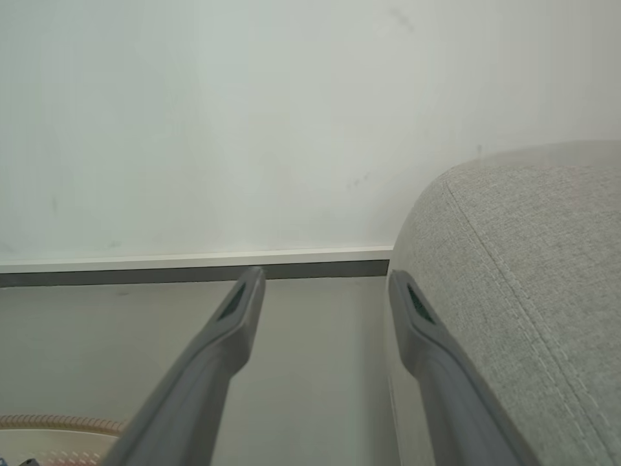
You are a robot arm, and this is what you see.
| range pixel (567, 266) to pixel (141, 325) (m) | 0.65 |
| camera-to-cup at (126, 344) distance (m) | Not visible. |
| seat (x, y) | (596, 272) |
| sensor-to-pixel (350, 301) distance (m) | 0.59 |
